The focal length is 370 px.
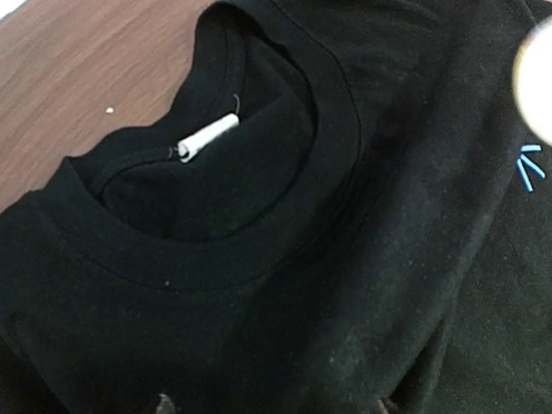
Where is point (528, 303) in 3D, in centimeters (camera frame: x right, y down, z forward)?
(12.9, 4.8, 15.8)

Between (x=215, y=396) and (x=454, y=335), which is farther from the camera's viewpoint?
(x=454, y=335)

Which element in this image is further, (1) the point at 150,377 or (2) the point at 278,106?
(2) the point at 278,106

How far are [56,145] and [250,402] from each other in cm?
14.6

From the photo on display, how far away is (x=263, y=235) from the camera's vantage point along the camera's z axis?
152mm

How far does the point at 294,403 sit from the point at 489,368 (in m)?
0.104

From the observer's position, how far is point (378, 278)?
0.122m

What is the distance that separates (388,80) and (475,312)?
128 mm

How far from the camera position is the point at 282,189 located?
0.161 m

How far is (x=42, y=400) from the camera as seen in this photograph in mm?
102

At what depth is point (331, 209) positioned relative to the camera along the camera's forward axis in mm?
159

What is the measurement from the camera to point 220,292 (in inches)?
5.52

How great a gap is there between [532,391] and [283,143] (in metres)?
0.174

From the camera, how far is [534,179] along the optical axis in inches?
7.37

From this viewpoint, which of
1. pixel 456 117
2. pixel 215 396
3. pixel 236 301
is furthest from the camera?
pixel 456 117

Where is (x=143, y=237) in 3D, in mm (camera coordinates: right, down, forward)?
(-52, 12, 140)

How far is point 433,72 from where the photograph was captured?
0.200m

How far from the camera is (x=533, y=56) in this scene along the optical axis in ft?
0.279

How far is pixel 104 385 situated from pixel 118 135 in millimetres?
107

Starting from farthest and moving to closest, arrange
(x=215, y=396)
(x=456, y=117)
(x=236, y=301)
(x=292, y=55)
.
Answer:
(x=292, y=55), (x=456, y=117), (x=236, y=301), (x=215, y=396)

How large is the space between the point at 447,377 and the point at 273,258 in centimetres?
9.4

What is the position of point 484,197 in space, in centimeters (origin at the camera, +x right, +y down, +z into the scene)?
(8.6, -0.5, 13.8)

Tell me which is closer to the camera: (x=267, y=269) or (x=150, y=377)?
(x=150, y=377)
